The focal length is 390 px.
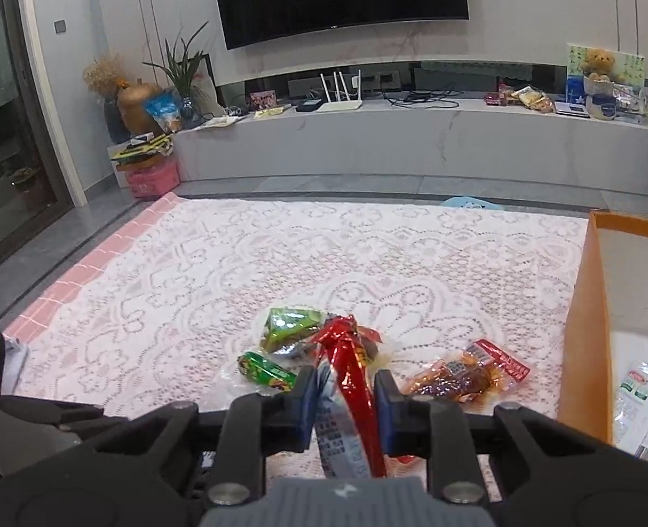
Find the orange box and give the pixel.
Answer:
(585, 318)

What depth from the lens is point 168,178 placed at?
2.18 metres

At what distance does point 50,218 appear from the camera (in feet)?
7.69

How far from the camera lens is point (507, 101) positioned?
59.74 inches

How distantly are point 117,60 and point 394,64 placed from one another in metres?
1.83

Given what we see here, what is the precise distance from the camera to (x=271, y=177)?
2.03m

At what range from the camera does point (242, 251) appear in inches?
21.25

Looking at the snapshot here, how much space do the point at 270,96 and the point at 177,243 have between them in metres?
1.71

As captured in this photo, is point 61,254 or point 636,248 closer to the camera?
point 636,248

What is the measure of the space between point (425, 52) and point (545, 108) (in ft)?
1.99

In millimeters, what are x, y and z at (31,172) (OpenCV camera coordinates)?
(-2123, -687, 2279)

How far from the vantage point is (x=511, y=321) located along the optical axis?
13.41 inches

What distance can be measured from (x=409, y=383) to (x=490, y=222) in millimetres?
297

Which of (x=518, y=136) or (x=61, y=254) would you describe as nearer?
(x=518, y=136)

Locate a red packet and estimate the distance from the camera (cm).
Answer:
[350,377], 13.1 cm

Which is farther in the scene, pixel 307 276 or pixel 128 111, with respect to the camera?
pixel 128 111

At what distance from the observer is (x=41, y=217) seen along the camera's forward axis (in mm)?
2297

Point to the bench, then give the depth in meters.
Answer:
(246, 265), 0.508 meters

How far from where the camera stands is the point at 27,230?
2.21 m

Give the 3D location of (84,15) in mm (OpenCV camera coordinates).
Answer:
(-1718, -1777, 2052)
